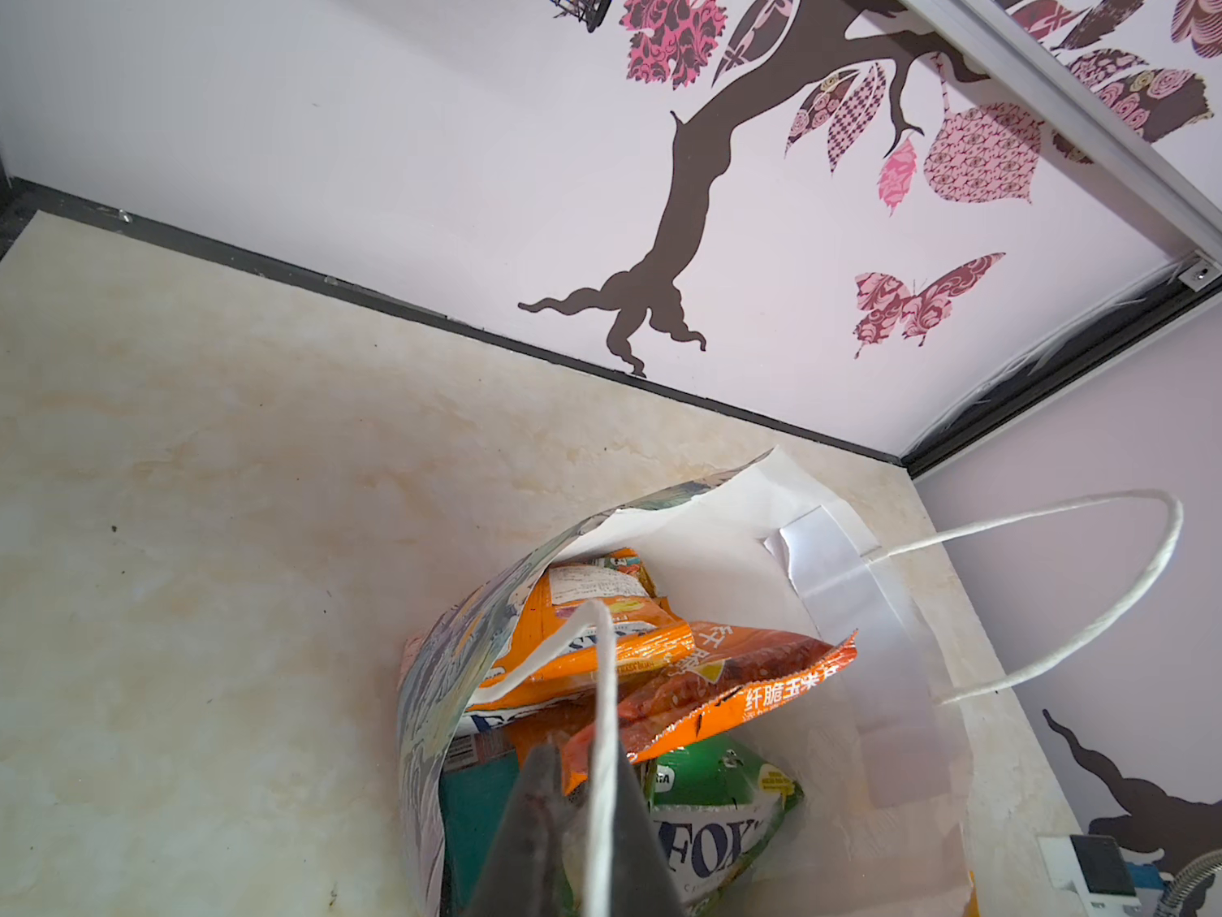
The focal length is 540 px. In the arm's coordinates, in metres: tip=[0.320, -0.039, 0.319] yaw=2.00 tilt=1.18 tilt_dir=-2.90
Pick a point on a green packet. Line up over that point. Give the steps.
Green packet: pixel (711, 802)
Spot straight below the gripper: (432, 843)
Error right in the image ≈ 0.122 m
Error up in the image ≈ 0.020 m
Image right, in the arm's axes = (cos(yaw), sin(yaw)) = (cos(2.00), sin(2.00)) = (-0.416, 0.909)
Image up, in the arm's axes = (-sin(yaw), cos(yaw)) = (-0.909, -0.416)
Move = error right × image right + error up × image up = 0.122 × (-0.416, 0.909) + 0.020 × (-0.909, -0.416) = (-0.069, 0.103) m
Target = tip + move = (0.320, -0.039) + (-0.069, 0.103) = (0.251, 0.064) m
Length of the move = √((-0.069)² + 0.103²) = 0.124 m
Already lined up (within 0.02 m)? 0.124 ≥ 0.02, so no
